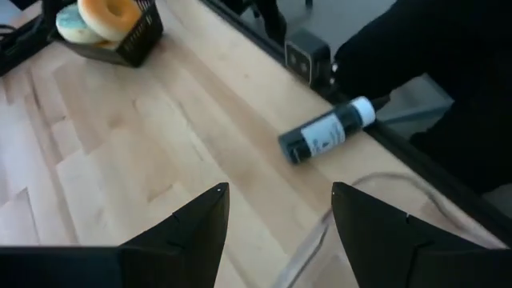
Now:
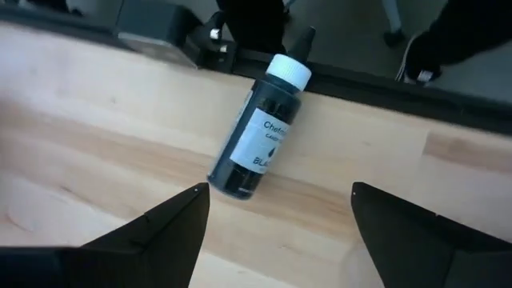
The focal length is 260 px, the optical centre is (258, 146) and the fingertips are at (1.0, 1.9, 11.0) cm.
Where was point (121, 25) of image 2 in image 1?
[291, 37]
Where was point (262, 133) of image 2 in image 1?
[328, 129]
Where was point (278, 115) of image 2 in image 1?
[343, 126]
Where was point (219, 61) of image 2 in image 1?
[323, 88]
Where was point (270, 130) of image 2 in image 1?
[334, 131]
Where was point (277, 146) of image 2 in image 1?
[330, 144]
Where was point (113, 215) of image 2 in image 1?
[195, 135]
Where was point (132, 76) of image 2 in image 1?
[266, 71]
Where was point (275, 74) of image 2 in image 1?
[356, 105]
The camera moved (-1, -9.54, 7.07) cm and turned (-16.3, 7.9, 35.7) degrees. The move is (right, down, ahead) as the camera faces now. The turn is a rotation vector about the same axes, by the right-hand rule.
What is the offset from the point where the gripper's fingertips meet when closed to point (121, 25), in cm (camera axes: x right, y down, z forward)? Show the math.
Match in image 1: (291, 37)
Lens distortion: small
Without the rotation = (291, 37) rotated by (16.3, -7.9, -35.7) degrees = (151, -48)
Parallax in y = -48 − 25 = -73 px
Pixels from centre = -48 − 146 = -194 px
Depth = (focal length × move down − pixels from centre × move ahead) / parallax = (260 × (-9.54) − (-194) × 7.07) / (-73) = (-2480.4 − (-1371.58)) / (-73) = -1108.82 / (-73) = 15.2 cm
Right of the camera ≈ -8.1 cm
Down from the camera ≈ -7.2 cm
Offset = (right, down, depth) − fingertips = (-8.1, -7.2, 15.2) − (1.0, 1.9, 11.0) = (-9.1, -9.1, 4.2) cm
Between the fingers? no
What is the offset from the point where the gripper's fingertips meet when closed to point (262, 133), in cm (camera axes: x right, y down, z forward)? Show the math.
Match in image 1: (328, 129)
Lens distortion: small
Without the rotation = (328, 129) rotated by (16.3, -7.9, -35.7) degrees = (249, 27)
Parallax in y = 27 − 133 = -106 px
Pixels from centre = 27 − 146 = -119 px
Depth = (focal length × move down − pixels from centre × move ahead) / parallax = (260 × (-9.54) − (-119) × 7.07) / (-106) = (-2480.4 − (-841.33)) / (-106) = -1639.07 / (-106) = 15.5 cm
Right of the camera = (x − centre x) × depth / focal length = (262 − 258) × 15.5 / 260 = 0.2 cm
Down from the camera = (y − centre y) × depth / focal length = (133 − 146) × 15.5 / 260 = -0.8 cm
Offset = (right, down, depth) − fingertips = (0.2, -0.8, 15.5) − (1.0, 1.9, 11.0) = (-0.8, -2.7, 4.5) cm
Between the fingers? no
